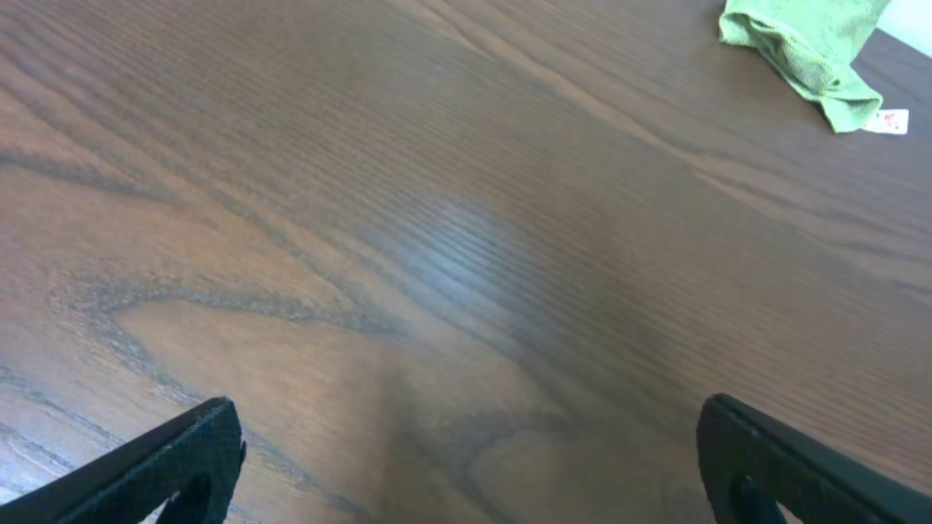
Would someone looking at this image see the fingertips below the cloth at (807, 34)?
yes
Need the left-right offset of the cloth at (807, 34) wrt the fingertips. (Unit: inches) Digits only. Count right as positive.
10.2
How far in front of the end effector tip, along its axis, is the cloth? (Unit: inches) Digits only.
12.7
